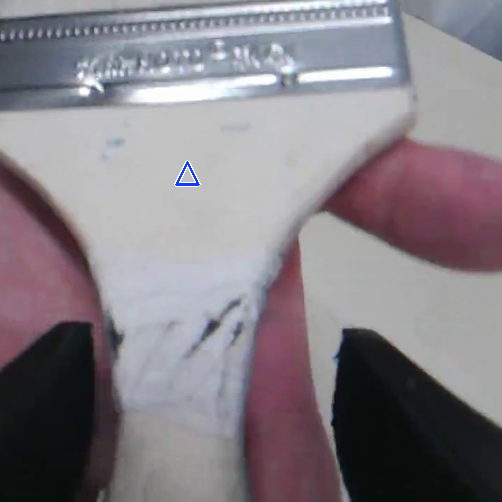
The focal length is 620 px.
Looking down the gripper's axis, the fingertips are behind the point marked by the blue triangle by ten millimetres.
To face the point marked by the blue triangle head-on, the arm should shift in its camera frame up.
